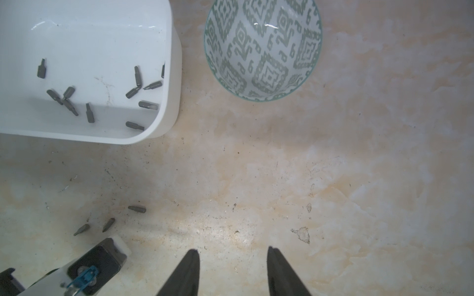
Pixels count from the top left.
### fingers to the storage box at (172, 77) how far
6.7 inches

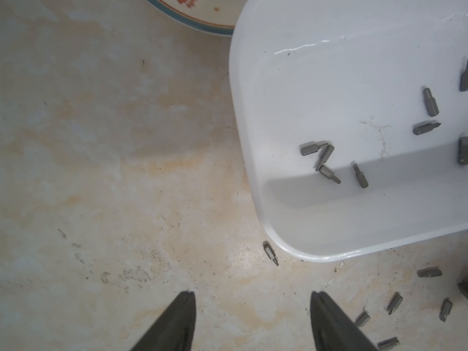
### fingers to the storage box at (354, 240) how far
3.8 inches

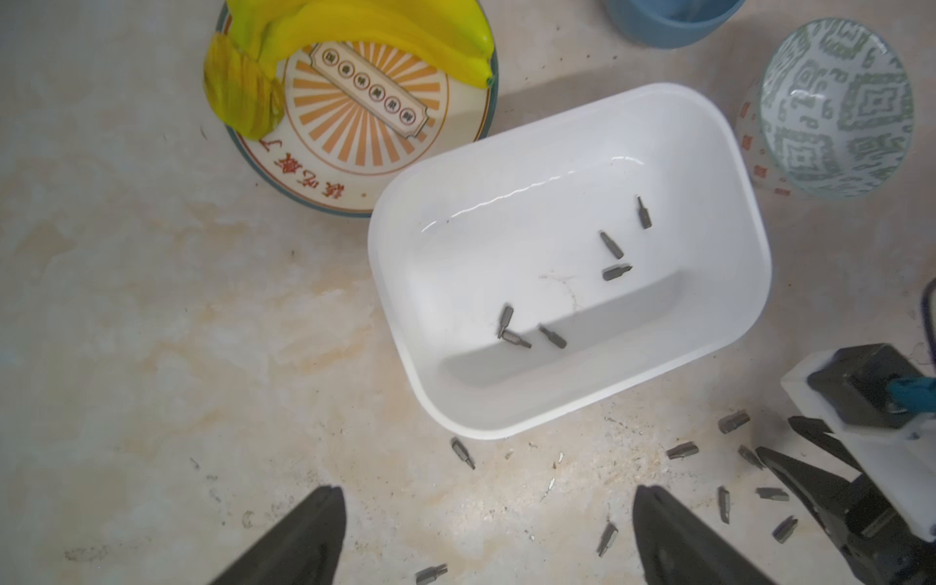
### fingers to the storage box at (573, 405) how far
4.6 inches

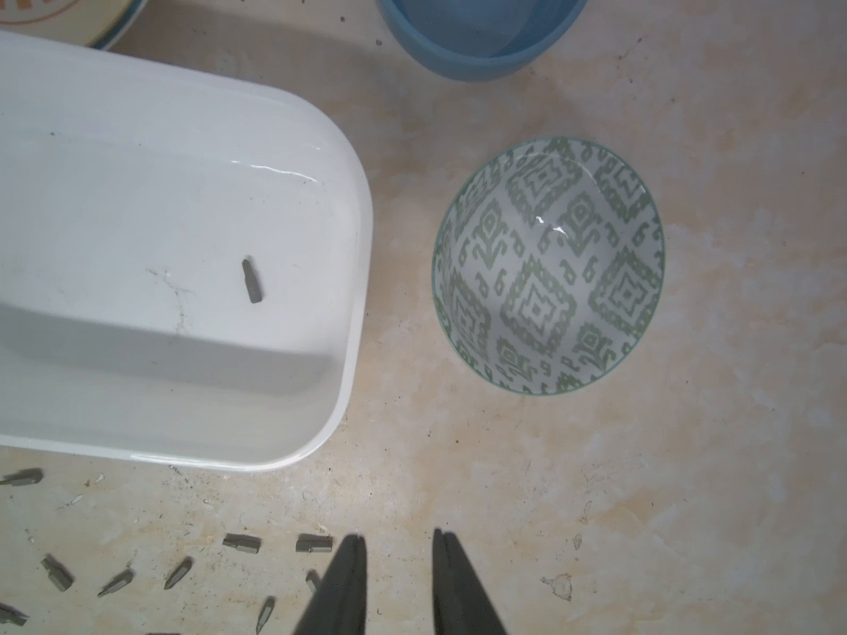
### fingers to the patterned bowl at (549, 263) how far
7.1 inches

